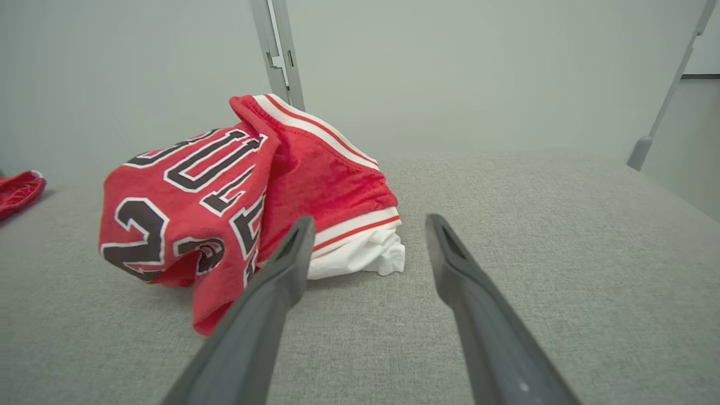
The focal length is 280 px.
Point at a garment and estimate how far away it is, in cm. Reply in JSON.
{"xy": [208, 197], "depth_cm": 17.3}
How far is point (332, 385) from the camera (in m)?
0.17
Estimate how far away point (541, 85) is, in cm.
67.3
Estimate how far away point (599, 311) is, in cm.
19.3
